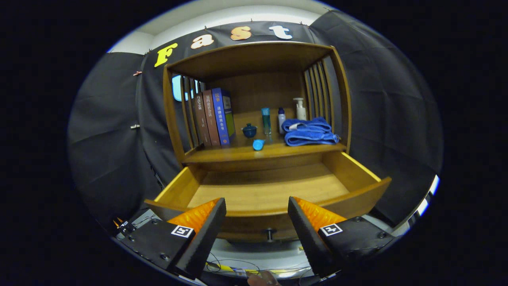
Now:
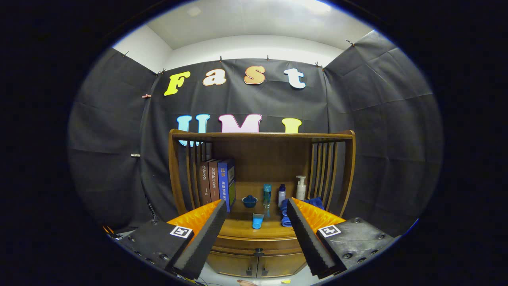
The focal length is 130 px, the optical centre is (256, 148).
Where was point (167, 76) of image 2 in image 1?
[154, 52]
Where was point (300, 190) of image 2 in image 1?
[300, 113]
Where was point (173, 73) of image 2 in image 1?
[160, 49]
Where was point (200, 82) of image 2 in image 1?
[188, 47]
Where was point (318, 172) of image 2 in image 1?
[315, 95]
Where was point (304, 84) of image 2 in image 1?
[290, 36]
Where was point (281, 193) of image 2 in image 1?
[280, 116]
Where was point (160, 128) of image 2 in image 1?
[155, 95]
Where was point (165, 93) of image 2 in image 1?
[155, 65]
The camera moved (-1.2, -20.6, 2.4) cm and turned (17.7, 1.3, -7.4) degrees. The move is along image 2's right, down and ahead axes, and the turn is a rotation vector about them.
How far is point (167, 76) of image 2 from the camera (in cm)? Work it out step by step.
In image 1: (154, 52)
Lens distortion: too large to triangulate
Depth by eye ≈ 93.1 cm
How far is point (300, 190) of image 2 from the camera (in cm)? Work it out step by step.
In image 1: (300, 113)
Lens distortion: too large to triangulate
Depth by eye ≈ 56.3 cm
